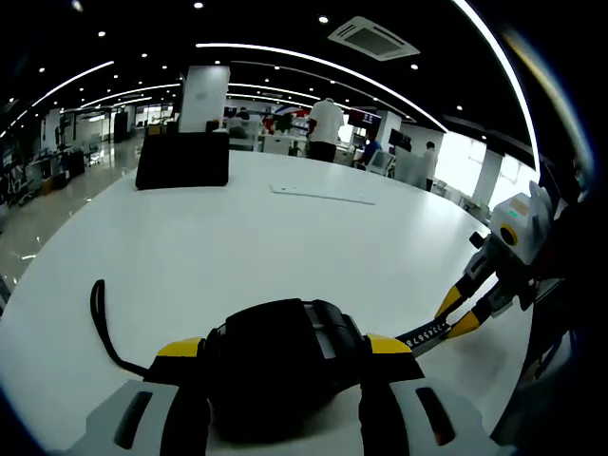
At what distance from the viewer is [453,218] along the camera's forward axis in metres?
0.753

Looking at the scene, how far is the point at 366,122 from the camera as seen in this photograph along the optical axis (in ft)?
11.725

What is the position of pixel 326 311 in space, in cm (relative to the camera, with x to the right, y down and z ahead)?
(1.5, 3.2, 8.5)

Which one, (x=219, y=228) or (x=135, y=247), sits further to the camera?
(x=219, y=228)

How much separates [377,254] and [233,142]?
9.811 feet

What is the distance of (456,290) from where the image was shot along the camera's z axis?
0.183m

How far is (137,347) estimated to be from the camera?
0.367 feet

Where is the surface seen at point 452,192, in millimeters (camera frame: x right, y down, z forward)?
(4428, -1310, 4180)

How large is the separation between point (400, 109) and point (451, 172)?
2.573 metres

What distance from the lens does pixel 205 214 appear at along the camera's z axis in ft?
1.033

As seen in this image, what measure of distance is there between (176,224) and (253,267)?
0.148 m

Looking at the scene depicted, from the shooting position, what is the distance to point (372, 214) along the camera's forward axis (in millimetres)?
471

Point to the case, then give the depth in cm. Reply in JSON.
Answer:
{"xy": [280, 365], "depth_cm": 6.0}

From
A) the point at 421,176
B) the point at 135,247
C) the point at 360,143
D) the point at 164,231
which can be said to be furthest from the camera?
the point at 360,143

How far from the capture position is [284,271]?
23.6cm

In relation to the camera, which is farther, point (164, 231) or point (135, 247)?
point (164, 231)

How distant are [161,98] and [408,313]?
7320 mm

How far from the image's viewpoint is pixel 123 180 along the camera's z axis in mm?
392
